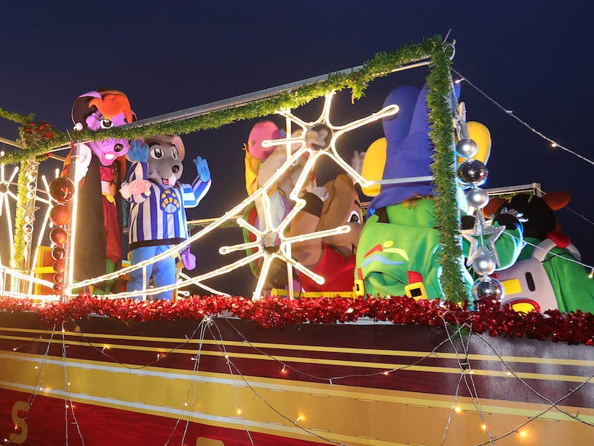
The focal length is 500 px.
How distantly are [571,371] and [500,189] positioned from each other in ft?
13.7

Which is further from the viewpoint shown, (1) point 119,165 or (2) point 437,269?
(1) point 119,165

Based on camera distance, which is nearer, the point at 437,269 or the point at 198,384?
the point at 198,384

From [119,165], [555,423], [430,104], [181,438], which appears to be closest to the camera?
[555,423]

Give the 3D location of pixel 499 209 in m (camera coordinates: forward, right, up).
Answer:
(6.01, 2.45, 0.17)

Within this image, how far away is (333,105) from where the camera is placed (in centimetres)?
392

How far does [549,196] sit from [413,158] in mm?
2755

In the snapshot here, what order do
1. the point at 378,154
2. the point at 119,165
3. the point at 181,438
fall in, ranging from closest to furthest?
the point at 181,438
the point at 378,154
the point at 119,165

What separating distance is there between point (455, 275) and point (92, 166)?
507cm

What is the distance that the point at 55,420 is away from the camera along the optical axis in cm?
413

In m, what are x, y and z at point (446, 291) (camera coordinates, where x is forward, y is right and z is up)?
(2.66, 0.80, -0.36)

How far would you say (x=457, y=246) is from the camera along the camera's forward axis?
266 cm

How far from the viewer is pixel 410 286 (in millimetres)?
4384

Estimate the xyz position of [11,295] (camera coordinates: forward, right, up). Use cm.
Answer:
(491, -280, -71)

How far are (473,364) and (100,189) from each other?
5.38 metres

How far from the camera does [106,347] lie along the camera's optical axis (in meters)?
3.92

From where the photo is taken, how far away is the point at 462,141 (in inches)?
109

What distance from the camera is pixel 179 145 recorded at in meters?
6.21

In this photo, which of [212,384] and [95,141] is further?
[95,141]

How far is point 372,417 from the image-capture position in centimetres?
267

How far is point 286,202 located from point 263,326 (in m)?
3.12

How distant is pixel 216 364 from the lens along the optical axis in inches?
131

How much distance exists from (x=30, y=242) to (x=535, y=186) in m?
6.36
